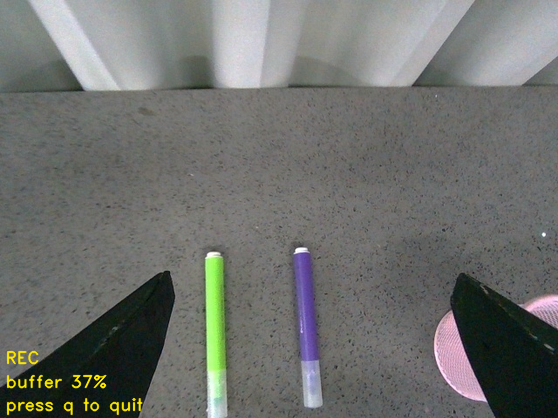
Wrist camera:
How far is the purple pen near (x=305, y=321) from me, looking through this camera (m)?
0.303 meters
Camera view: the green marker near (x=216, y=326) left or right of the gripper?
Left
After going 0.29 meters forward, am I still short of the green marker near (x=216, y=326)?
No
